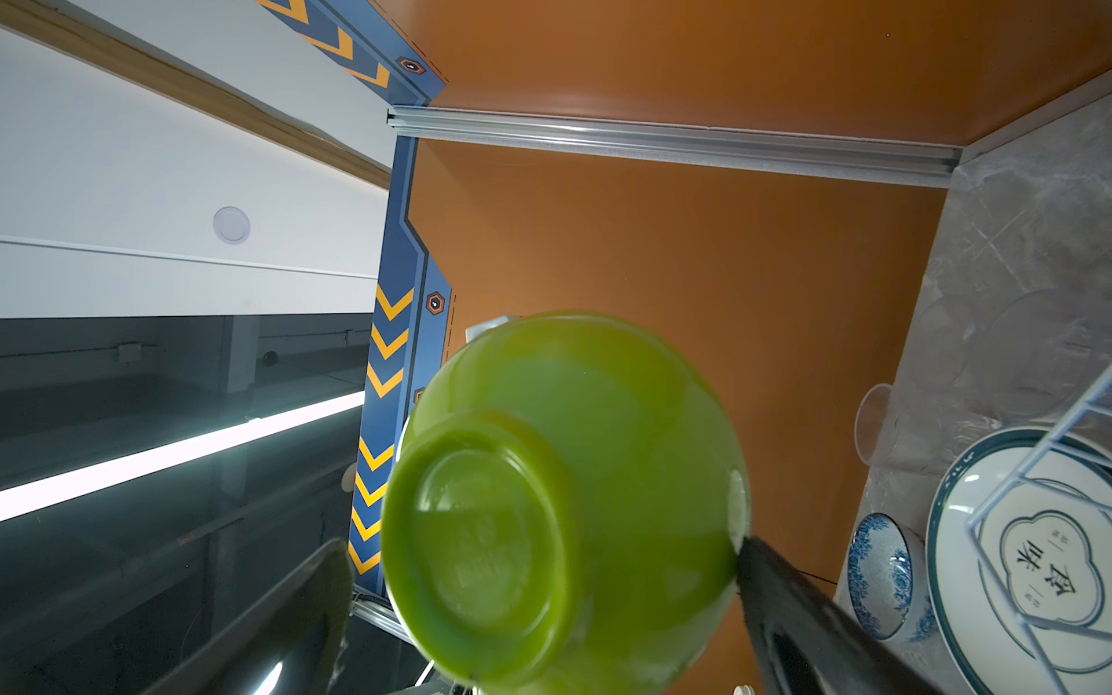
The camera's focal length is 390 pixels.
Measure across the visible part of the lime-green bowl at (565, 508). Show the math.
Actual size ≈ 8.8 cm
Opposite edges: (384, 504), (749, 504)
Size in the image = 749 - 384 = 365 px
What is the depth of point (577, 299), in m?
0.741
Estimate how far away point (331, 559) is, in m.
0.088
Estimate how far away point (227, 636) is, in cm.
6.6
